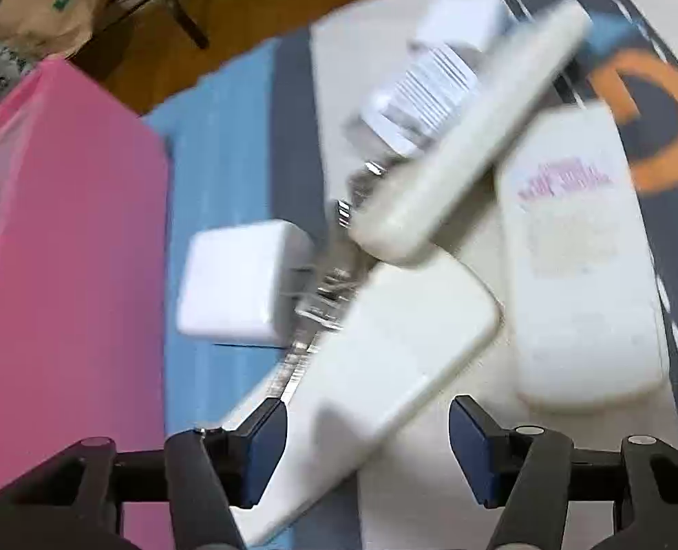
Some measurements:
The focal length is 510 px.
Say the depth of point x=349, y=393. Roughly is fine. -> The distance from the camera to point x=349, y=393 is 7 in.
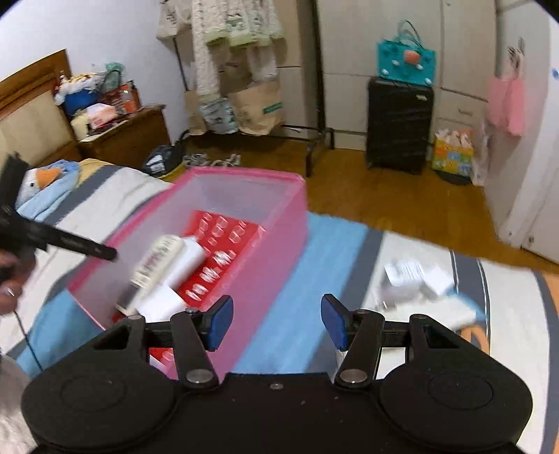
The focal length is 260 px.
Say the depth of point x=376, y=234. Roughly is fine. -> The distance from the camera to point x=376, y=234 is 16 in.
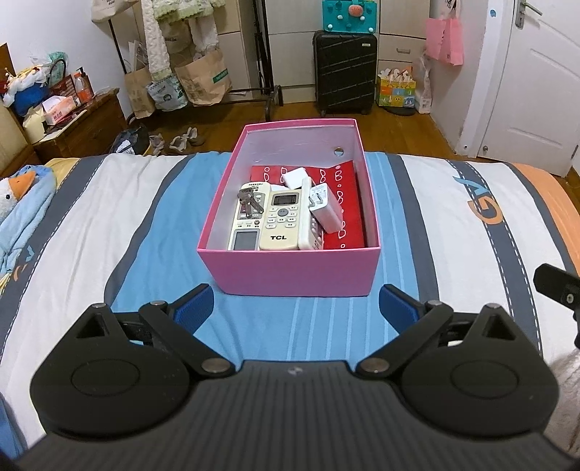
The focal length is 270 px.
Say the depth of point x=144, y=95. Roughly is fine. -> The distance from the camera to point x=144, y=95 is 53 in.
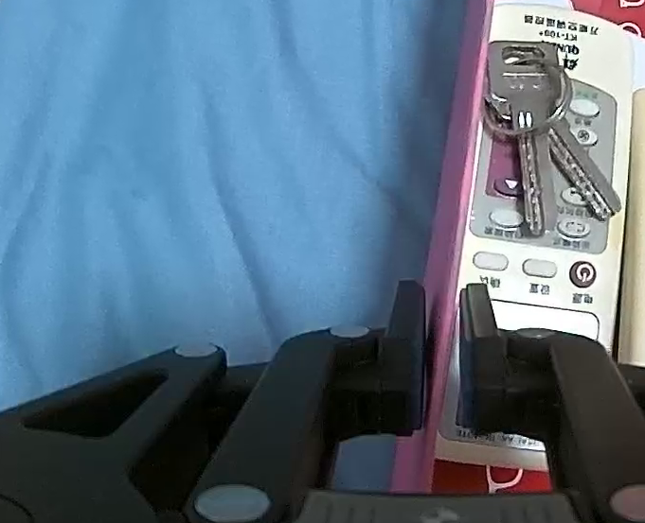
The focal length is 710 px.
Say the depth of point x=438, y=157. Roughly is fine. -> The distance from the camera to point x=438, y=157 is 10 in.
